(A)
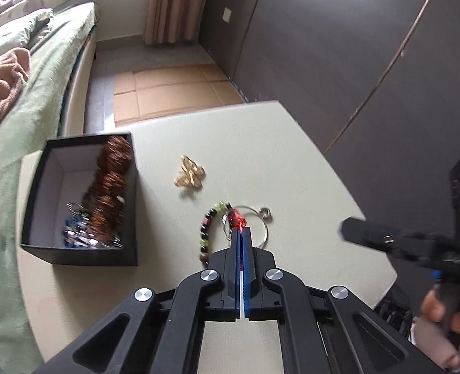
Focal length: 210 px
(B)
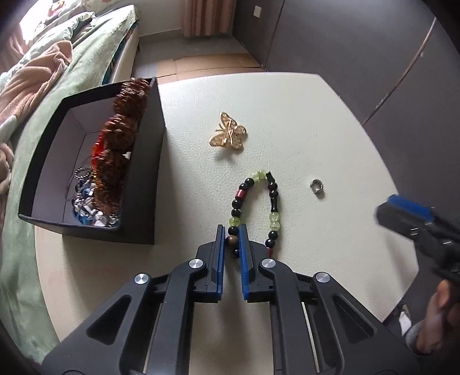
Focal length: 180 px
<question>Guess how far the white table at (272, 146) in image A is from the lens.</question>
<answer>29.6 cm</answer>
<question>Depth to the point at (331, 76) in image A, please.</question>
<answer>58.5 cm</answer>
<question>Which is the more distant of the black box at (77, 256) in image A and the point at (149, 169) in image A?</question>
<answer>the point at (149, 169) in image A</answer>
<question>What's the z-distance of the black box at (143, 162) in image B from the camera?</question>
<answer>10.4 cm</answer>
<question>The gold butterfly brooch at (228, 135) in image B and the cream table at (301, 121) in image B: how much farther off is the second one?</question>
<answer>2.7 cm</answer>
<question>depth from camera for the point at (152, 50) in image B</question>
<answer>101.6 cm</answer>
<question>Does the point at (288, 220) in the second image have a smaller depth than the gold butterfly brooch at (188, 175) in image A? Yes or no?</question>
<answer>yes</answer>
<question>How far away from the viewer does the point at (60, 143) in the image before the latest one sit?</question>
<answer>16.5 cm</answer>
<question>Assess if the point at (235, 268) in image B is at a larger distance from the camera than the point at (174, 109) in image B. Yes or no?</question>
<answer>no</answer>
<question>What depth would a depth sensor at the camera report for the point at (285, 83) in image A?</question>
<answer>79.0 cm</answer>
